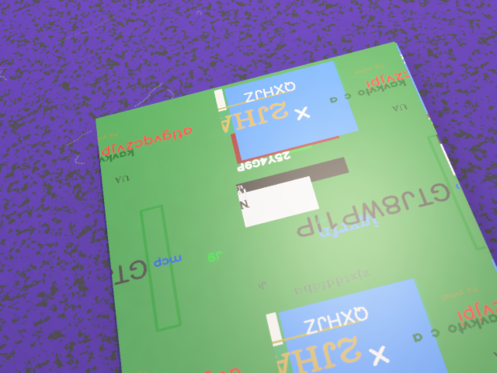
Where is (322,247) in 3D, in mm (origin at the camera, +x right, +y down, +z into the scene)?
(31, 26, 386)

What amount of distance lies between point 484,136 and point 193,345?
0.168 meters

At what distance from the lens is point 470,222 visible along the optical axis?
381 millimetres

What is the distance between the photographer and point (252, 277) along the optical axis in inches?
15.07

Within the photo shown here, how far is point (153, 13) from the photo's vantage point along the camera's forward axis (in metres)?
0.524

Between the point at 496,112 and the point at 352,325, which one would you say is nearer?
the point at 352,325

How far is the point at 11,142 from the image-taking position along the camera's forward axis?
47.7cm

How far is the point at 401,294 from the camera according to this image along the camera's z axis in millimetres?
365

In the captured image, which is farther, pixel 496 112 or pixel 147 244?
pixel 496 112

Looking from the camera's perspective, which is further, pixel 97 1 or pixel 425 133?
pixel 97 1

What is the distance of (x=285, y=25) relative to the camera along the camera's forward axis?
1.634ft

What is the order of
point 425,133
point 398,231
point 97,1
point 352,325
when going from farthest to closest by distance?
point 97,1
point 425,133
point 398,231
point 352,325

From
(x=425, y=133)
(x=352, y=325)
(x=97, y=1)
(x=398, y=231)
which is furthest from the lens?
(x=97, y=1)

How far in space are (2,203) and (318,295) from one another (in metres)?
0.173

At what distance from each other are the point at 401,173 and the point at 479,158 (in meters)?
0.041

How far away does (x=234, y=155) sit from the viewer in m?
0.428

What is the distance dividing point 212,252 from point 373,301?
74 mm

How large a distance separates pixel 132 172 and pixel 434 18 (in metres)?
0.180

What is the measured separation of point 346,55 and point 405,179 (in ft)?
0.281

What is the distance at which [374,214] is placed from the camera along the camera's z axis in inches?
15.44

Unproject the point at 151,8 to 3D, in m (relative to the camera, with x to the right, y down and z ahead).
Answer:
(-0.056, -0.102, 0.527)

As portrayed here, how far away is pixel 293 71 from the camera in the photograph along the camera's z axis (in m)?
0.456

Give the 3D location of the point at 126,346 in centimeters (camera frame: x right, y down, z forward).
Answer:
(-5.0, 6.5, 37.2)
